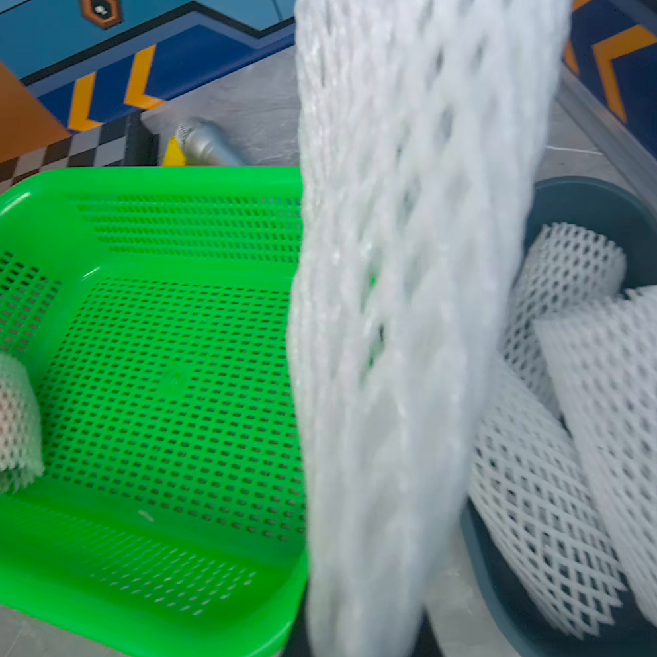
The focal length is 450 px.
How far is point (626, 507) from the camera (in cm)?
19.4
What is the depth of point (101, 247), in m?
0.439
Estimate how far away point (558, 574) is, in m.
0.204
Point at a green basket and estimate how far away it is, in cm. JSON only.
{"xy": [122, 274], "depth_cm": 44.6}
